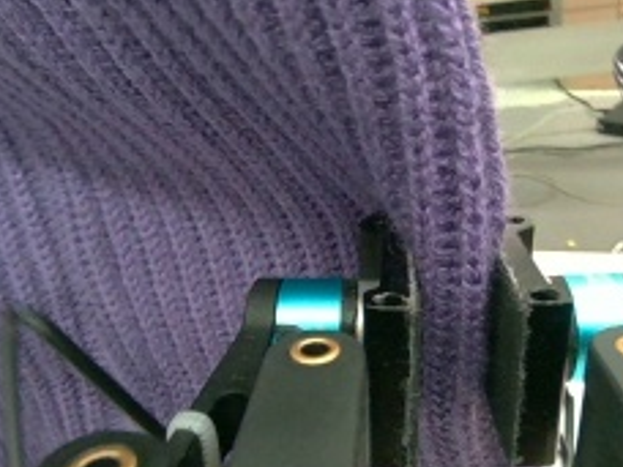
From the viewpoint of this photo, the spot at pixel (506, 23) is 5.7 feet away.
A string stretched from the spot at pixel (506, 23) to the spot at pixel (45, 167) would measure 6.0 feet.
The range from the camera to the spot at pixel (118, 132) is 0.4 feet.
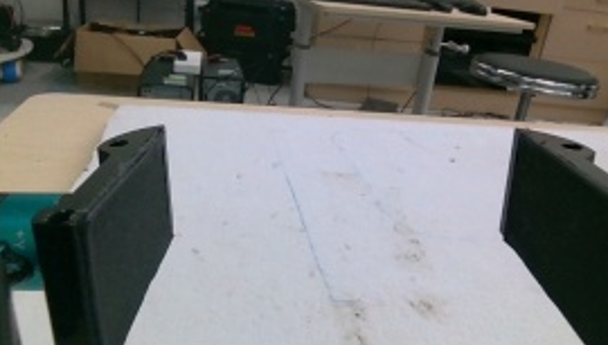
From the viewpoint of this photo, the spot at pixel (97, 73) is 7.8 feet away.
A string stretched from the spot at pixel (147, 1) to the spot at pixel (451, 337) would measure 10.1 feet.
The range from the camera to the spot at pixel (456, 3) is 5.9 feet.
